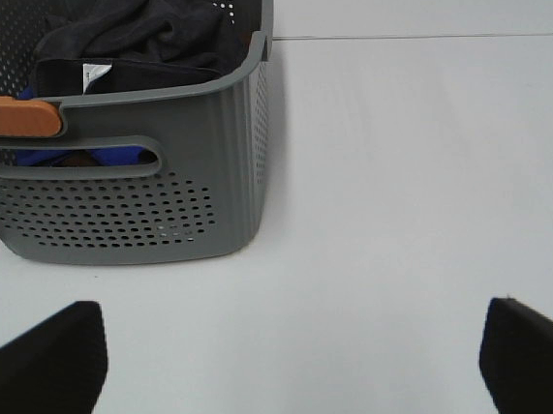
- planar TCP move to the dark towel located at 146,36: left: 14.3 centimetres, then up: 6.2 centimetres
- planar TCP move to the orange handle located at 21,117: left: 16.0 centimetres, then up: 2.1 centimetres
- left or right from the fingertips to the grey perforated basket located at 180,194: left
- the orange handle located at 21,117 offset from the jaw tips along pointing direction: 18.9 centimetres
